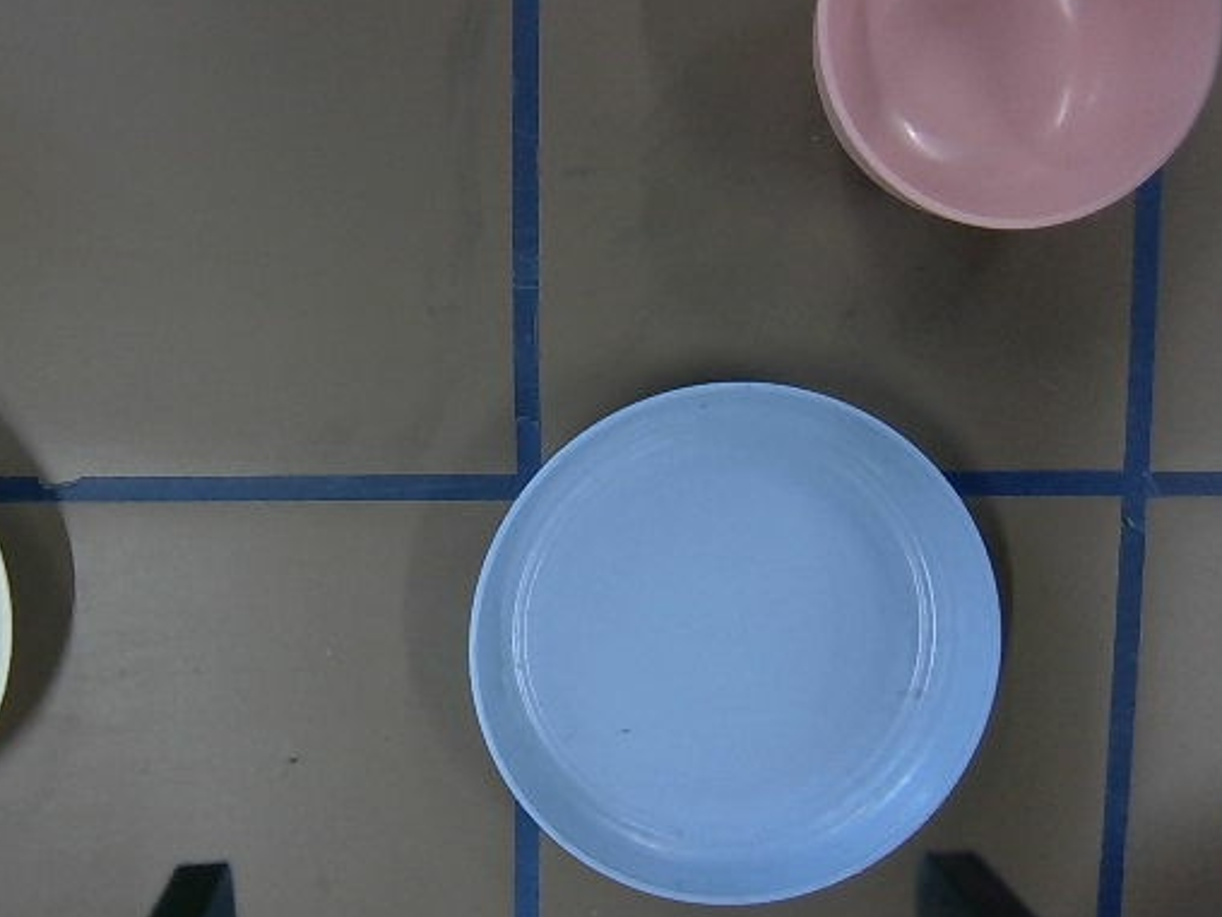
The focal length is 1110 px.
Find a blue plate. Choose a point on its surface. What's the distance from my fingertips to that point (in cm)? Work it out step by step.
Where the fingertips would meet: at (570, 889), depth ≈ 16.0 cm
Blue plate: at (734, 636), depth ≈ 44.0 cm
Forward = object depth − fingertip depth = 44.0 − 16.0 = 28.0 cm
Right of the fingertips ≈ 8.4 cm
Down from the fingertips ≈ 0.5 cm
Total distance = √(forward² + right² + down²) = √(28.0² + 8.4² + 0.5²) = 29.2 cm
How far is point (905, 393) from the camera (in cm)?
43.6
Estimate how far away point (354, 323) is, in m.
0.43
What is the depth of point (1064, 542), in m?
0.44
